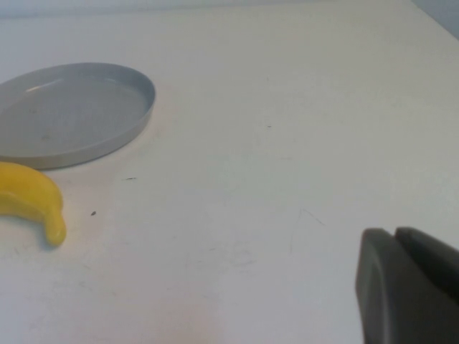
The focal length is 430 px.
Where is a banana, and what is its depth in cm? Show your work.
Location: (31, 196)
Edges: (22, 217), (46, 176)
Size in pixels = √((46 − 22)² + (217 − 176)²) = 48 px
Physical size ≈ 3.6 cm
Distance = focal length × physical size / size in pixels = 430 × 3.6 / 48 = 32.2 cm
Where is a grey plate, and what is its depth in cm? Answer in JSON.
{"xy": [67, 115], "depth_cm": 46.7}
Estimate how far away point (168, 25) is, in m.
0.705
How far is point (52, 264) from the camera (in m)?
0.310
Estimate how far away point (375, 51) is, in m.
0.593
